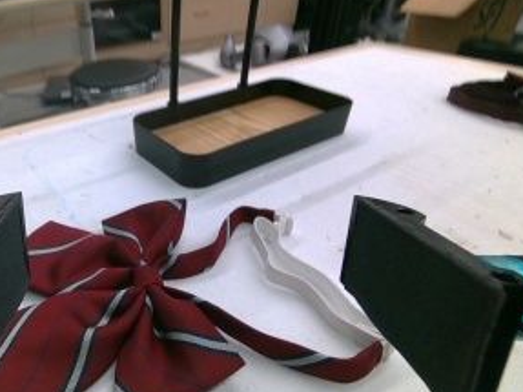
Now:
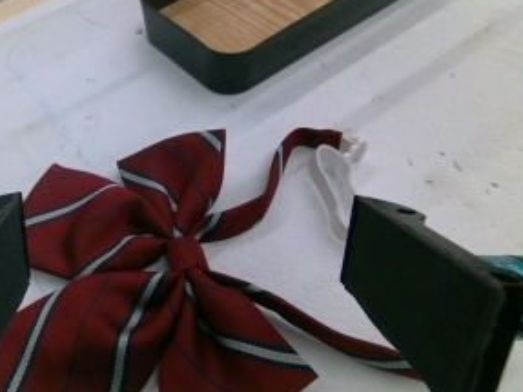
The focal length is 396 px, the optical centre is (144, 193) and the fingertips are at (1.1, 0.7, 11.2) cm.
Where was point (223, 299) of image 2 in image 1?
[174, 305]
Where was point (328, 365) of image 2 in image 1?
[255, 365]
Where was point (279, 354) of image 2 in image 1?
[215, 343]
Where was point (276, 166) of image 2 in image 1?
[223, 229]
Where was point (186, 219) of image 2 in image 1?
[151, 255]
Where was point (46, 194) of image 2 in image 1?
[42, 237]
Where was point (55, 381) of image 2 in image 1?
[25, 366]
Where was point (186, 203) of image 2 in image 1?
[152, 245]
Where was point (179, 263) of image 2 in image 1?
[142, 282]
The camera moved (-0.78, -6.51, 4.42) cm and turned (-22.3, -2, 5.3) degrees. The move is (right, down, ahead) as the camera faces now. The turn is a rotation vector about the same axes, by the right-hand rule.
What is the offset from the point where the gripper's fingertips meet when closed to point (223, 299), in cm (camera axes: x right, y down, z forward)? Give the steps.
In image 1: (174, 305)
Lens distortion: small
Without the rotation = (174, 305) rotated by (22.3, 2, -5.3) degrees = (190, 144)
Parallax in y = 144 − 299 = -155 px
Pixels from centre = 144 − 193 = -49 px
Depth = (focal length × move down − pixels from centre × move ahead) ÷ parallax = (396 × (-6.51) − (-49) × 4.42) ÷ (-155) = (-2577.96 − (-216.58)) ÷ (-155) = -2361.38 ÷ (-155) = 15.2 cm
Right of the camera = (x − centre x) × depth ÷ focal length = (223 − 144) × 15.2 ÷ 396 = 3.0 cm
Down from the camera = (y − centre y) × depth ÷ focal length = (299 − 193) × 15.2 ÷ 396 = 4.1 cm
From the fingertips = (right, down, depth) − fingertips = (3.0, 4.1, 15.2) − (1.1, 0.7, 11.2) = (1.9, 3.4, 4.0) cm
Between the fingers? no
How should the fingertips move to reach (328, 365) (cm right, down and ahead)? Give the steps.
In image 1: (255, 365)
Lens distortion: small
Without the rotation = (255, 365) rotated by (22.3, 2, -5.3) degrees = (268, 192)
Parallax in y = 192 − 365 = -173 px
Pixels from centre = 192 − 193 = -1 px
Depth = (focal length × move down − pixels from centre × move ahead) ÷ parallax = (396 × (-6.51) − (-1) × 4.42) ÷ (-173) = (-2577.96 − (-4.42)) ÷ (-173) = -2573.54 ÷ (-173) = 14.9 cm
Right of the camera = (x − centre x) × depth ÷ focal length = (328 − 144) × 14.9 ÷ 396 = 6.9 cm
Down from the camera = (y − centre y) × depth ÷ focal length = (365 − 193) × 14.9 ÷ 396 = 6.5 cm
From the fingertips = (right, down, depth) − fingertips = (6.9, 6.5, 14.9) − (1.1, 0.7, 11.2) = (5.8, 5.8, 3.7) cm
Between the fingers? no
